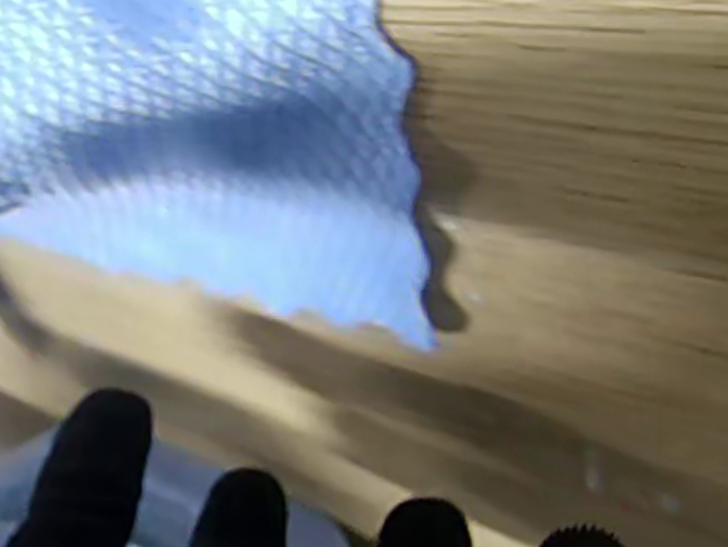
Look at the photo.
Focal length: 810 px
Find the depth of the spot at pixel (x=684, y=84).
Looks like 104 mm.
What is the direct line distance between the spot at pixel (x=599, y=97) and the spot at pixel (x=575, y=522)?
Just about 89 mm.
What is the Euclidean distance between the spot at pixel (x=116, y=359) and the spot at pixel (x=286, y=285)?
Straight line: 92 mm.
